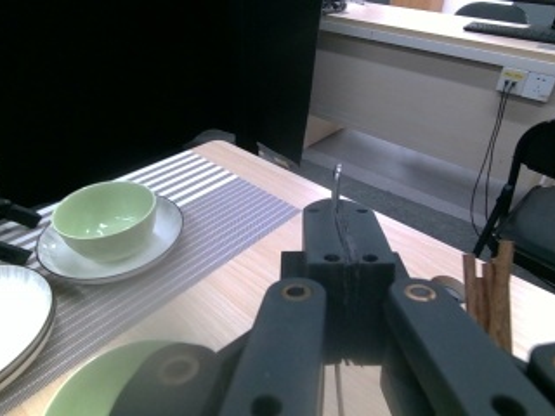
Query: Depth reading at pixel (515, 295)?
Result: It's 46 cm away.
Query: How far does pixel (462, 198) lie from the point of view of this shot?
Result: I'd say 174 cm.
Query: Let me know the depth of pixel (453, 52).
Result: 135 cm.
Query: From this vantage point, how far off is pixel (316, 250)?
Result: Depth: 9 cm.
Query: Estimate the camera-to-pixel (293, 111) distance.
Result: Estimated at 161 cm.
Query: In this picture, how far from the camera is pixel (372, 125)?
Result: I'd estimate 176 cm.
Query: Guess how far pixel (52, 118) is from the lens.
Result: The depth is 135 cm.
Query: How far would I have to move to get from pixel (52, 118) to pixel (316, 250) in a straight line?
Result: roughly 152 cm
